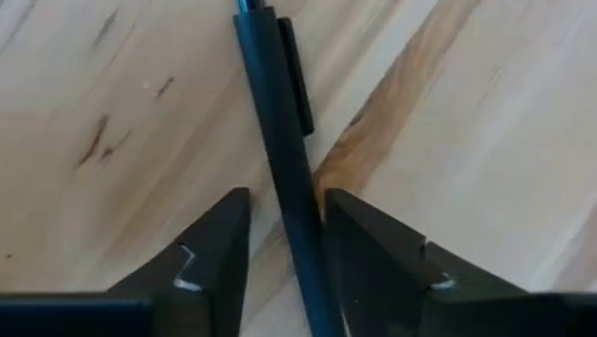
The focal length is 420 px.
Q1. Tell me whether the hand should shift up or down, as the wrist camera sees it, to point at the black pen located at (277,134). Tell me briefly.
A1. Head up to aim at the black pen located at (277,134).

